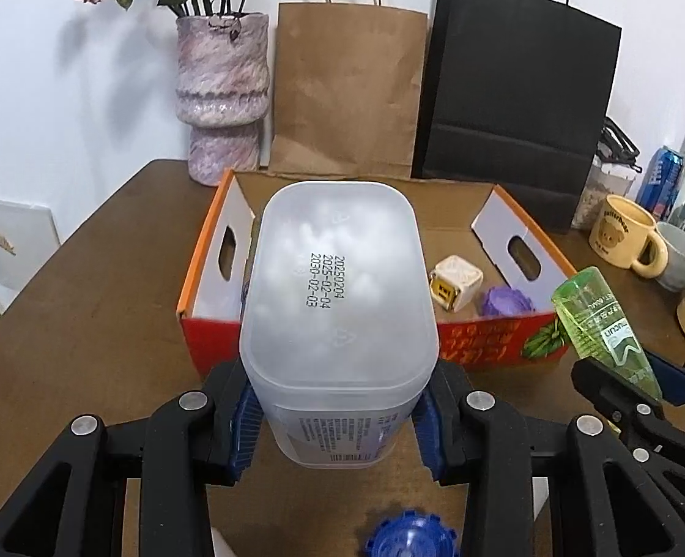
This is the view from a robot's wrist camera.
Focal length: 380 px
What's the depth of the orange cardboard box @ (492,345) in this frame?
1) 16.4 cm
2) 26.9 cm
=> 2) 26.9 cm
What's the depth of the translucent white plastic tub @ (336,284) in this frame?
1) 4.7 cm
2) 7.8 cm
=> 2) 7.8 cm
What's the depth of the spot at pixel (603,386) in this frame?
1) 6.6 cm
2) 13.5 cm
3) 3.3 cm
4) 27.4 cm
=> 2) 13.5 cm
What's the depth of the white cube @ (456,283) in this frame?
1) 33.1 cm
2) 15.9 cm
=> 1) 33.1 cm
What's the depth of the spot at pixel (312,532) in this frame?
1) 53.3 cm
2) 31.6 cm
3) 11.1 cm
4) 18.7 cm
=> 4) 18.7 cm
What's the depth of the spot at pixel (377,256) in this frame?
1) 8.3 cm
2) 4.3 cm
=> 1) 8.3 cm
